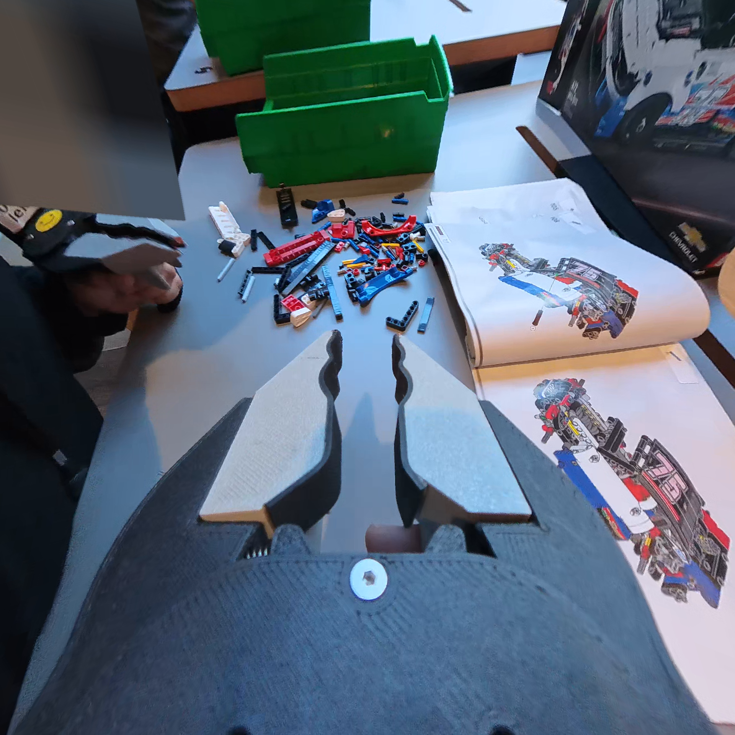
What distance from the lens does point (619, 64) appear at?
0.393 meters

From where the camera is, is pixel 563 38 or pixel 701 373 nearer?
pixel 701 373

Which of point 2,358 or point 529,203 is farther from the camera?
point 529,203

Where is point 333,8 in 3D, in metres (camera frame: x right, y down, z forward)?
(-0.056, -0.592, 0.508)

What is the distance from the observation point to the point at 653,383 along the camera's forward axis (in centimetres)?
26.9

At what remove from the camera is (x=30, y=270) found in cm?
31.3

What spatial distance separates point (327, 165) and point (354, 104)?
0.290ft

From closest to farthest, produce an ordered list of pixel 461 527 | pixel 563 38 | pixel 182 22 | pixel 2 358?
pixel 461 527
pixel 2 358
pixel 563 38
pixel 182 22

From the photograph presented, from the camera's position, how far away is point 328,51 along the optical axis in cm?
49.3

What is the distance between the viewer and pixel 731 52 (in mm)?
278

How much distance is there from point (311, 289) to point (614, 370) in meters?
0.319

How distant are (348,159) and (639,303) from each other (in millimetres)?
407

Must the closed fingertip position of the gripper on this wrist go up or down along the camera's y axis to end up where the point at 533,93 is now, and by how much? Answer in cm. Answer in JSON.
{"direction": "up", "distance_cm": 48.9}

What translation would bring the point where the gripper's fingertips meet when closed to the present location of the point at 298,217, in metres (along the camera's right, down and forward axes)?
(-0.100, -0.205, 0.297)

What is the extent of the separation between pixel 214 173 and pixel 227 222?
6.42 inches

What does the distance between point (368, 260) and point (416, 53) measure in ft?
1.299

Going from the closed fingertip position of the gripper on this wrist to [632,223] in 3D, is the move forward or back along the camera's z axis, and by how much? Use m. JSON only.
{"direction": "forward", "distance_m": 0.222}

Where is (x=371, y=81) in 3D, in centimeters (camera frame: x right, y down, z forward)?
(0.7, -48.6, 52.5)

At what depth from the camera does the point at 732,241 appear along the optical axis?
29.0 cm

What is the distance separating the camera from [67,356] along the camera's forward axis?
0.347m

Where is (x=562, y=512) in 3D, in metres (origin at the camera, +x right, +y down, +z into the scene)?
(0.041, 0.030, 0.064)

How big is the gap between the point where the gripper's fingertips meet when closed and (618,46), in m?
0.561

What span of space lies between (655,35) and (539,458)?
55.3 centimetres

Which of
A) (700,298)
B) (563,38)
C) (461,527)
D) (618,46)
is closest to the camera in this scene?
(461,527)

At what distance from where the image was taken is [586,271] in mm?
291

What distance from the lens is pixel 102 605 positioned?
0.050 metres
